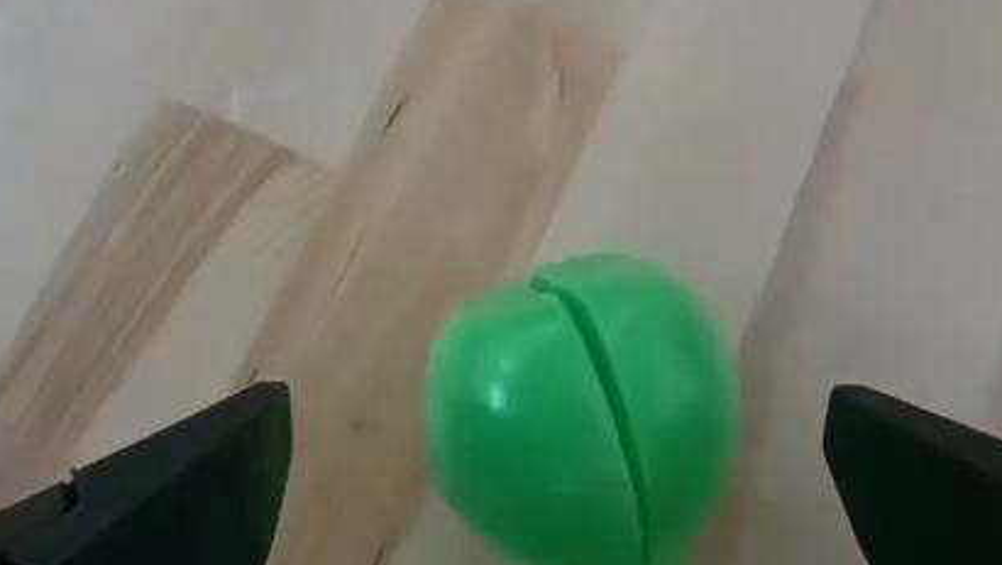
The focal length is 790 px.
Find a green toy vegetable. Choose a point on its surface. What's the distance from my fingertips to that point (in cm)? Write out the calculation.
Where the fingertips would meet: at (564, 417), depth ≈ 11.0 cm
Green toy vegetable: at (577, 392), depth ≈ 11.3 cm
Forward = object depth - fingertip depth = 11.3 - 11.0 = 0.3 cm
Right of the fingertips ≈ 0.2 cm
Down from the fingertips ≈ -0.3 cm
Straight-line distance = √(forward² + right² + down²) = √(0.3² + 0.2² + (-0.3)²) = 0.5 cm
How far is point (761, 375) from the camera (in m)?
0.15
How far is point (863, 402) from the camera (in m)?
0.10
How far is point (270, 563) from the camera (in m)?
0.15
